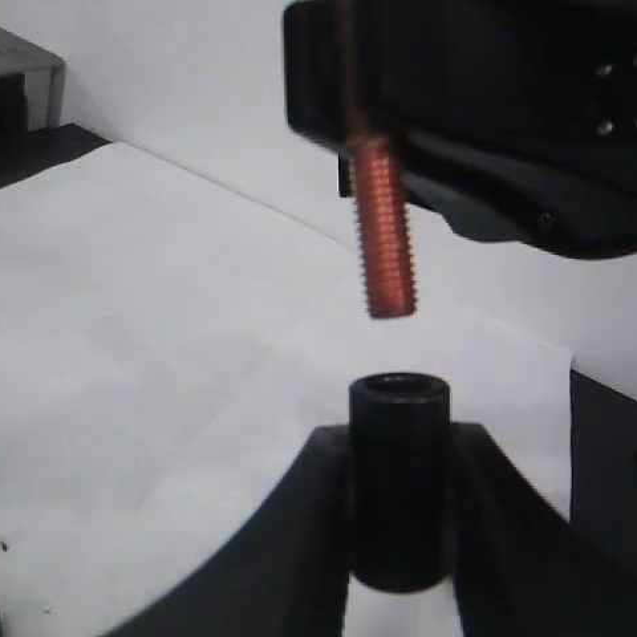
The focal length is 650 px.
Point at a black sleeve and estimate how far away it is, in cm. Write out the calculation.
Pixel: (398, 498)
Edges: (400, 373), (400, 592)
Size in the image = 592 - 373 = 219 px
True size ≈ 3.6 cm
Depth = focal length × true size / size in the image = 650 × 3.6 / 219 = 10.7 cm
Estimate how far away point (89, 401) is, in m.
0.452
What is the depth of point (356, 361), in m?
0.590
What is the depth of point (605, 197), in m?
0.138
